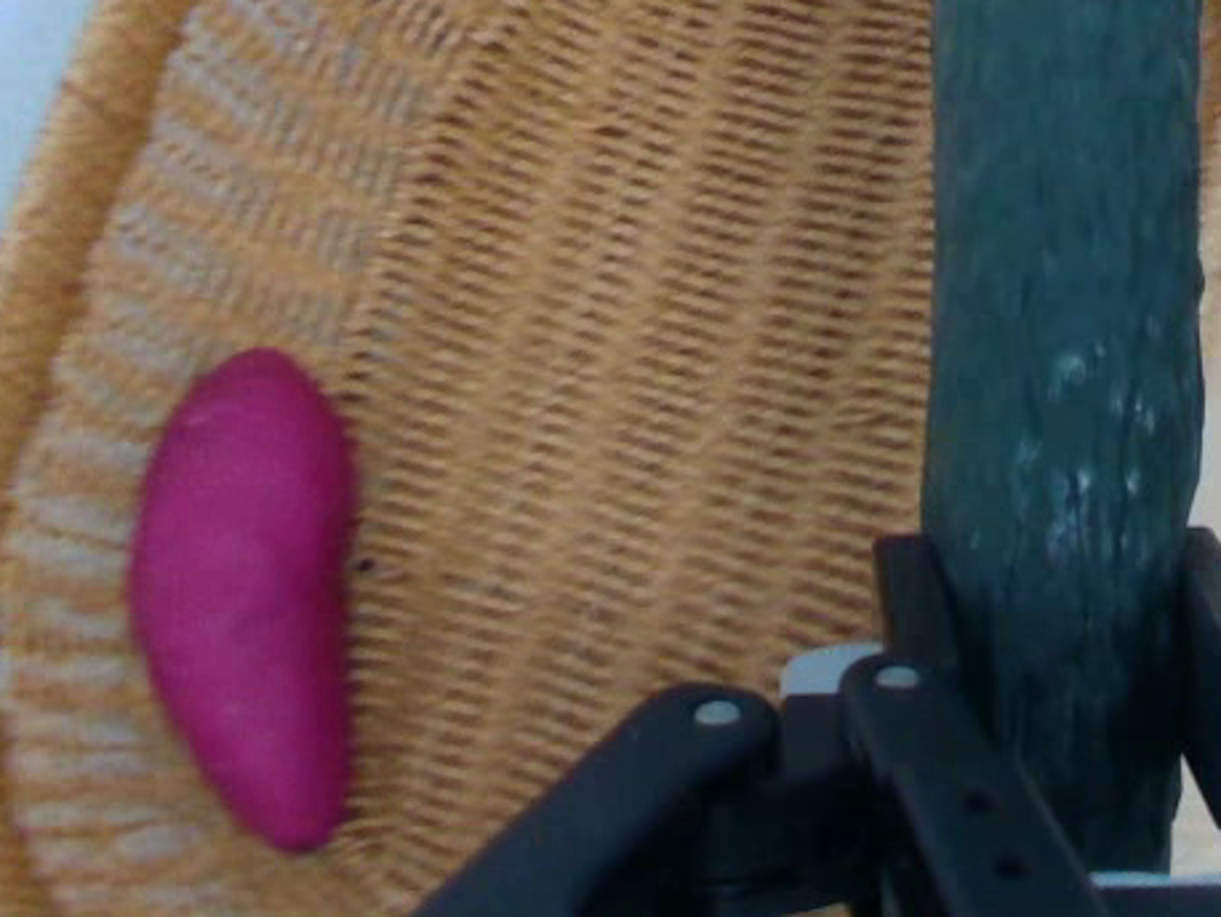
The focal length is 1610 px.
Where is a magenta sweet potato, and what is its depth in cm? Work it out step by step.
Pixel: (238, 609)
Endpoints: (235, 816), (244, 355)
Size in pixels = sqrt((244 - 235)^2 + (816 - 355)^2) = 461 px
Actual size: about 10.5 cm
Depth = focal length * actual size / size in pixels = 1610 * 10.5 / 461 = 36.7 cm
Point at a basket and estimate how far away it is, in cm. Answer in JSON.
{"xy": [515, 115], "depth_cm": 41.6}
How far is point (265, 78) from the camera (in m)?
0.404
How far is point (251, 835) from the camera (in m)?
0.373
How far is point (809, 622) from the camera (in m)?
0.362
